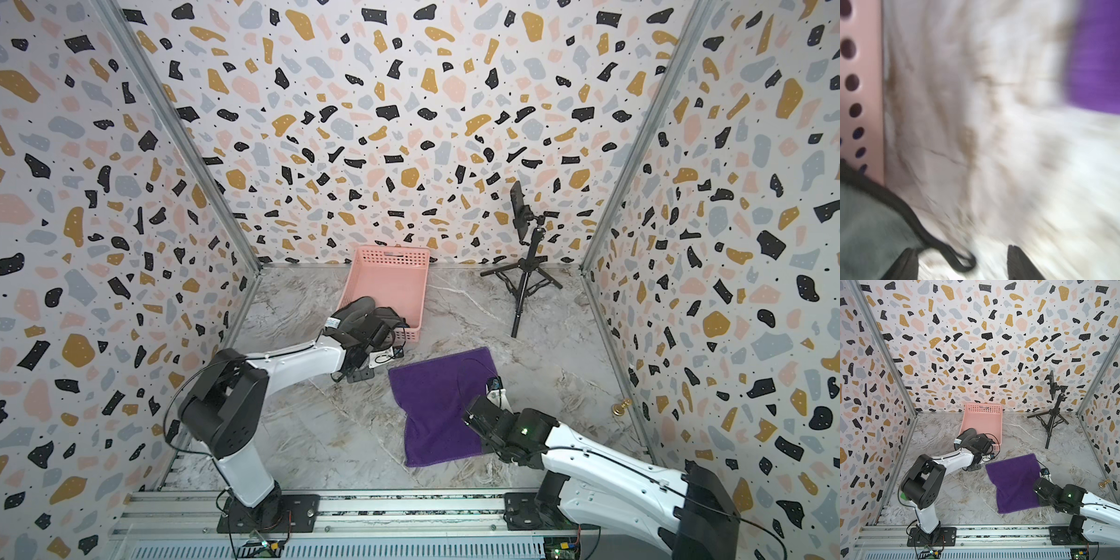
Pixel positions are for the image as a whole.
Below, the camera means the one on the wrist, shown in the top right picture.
Operator: offset fingertips→the pink perforated basket seen at (870, 79), gripper frame, all three axes
Options: right 4.9 cm, down 8.2 cm and forward 3.5 cm | left 4.9 cm, up 8.2 cm and forward 3.5 cm | right 4.9 cm, up 8.2 cm and forward 3.5 cm | left 4.9 cm, down 8.2 cm and forward 3.5 cm
Robot: left 4.9 cm, up 8.2 cm and forward 3.5 cm
